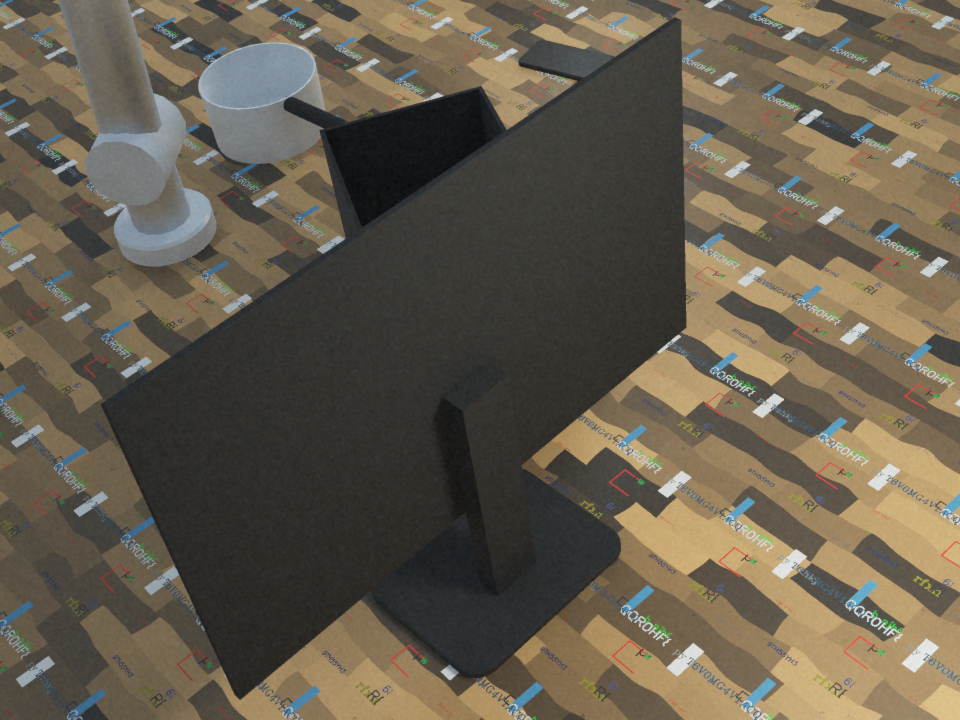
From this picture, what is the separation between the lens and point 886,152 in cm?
177.4

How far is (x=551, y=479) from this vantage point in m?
1.445

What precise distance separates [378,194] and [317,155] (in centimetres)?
30.1

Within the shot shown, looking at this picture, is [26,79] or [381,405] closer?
[381,405]

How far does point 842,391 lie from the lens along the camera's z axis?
58.46 inches

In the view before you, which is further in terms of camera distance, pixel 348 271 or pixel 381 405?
pixel 381 405

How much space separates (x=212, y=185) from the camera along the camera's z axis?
190.3 centimetres

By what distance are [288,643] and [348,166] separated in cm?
65.7

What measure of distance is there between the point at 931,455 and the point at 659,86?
1.690 feet

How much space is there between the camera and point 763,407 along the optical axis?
1.482 m

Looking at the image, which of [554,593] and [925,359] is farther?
[925,359]

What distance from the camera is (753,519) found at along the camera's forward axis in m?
1.376

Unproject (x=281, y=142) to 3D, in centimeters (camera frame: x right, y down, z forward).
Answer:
(-28.1, -30.8, 190.6)

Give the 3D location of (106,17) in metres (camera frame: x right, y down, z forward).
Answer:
(-0.432, -0.396, 1.560)

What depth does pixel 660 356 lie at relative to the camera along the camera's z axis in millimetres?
1557

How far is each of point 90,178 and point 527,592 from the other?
79.8 centimetres

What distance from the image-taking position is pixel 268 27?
2.198 m

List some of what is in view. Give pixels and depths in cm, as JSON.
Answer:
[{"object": "monitor", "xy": [426, 390], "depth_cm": 114.1}]
